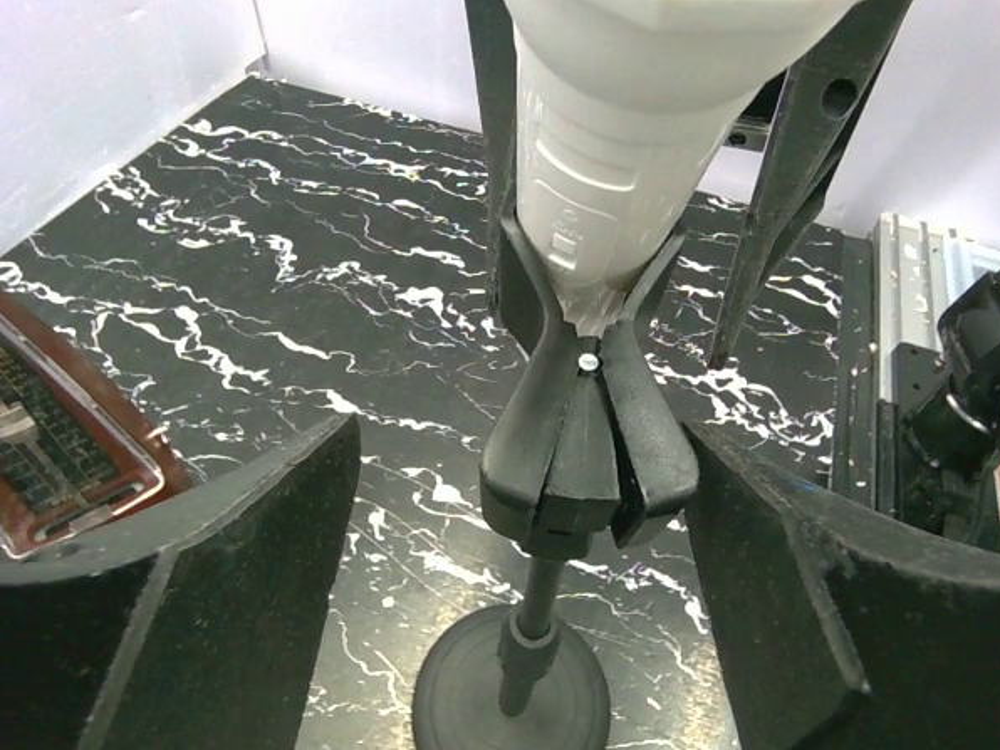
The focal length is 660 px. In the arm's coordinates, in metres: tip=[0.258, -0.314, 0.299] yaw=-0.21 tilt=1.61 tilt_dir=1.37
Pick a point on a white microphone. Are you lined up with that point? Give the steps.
White microphone: pixel (646, 44)
Going straight down, the gripper lands at: (516, 432)
Error right in the picture: about 0.010 m
Error up in the picture: about -0.006 m (measured parallel to the ground, though from here the point appears above the landing spot)
Picture right, in the arm's axes = (cos(yaw), sin(yaw)) = (cos(-0.21), sin(-0.21)) = (0.978, -0.208)
Picture up, in the arm's axes = (-sin(yaw), cos(yaw)) = (0.208, 0.978)
Move = error right * picture right + error up * picture up = 0.010 * (0.978, -0.208) + (-0.006) * (0.208, 0.978) = (0.009, -0.008) m
Target = tip + move = (0.258, -0.314) + (0.009, -0.008) = (0.267, -0.322) m
Distance to move = sqrt(0.009^2 + (-0.008)^2) = 0.012 m
Lined up (within 0.02 m)? 0.012 < 0.02, so yes
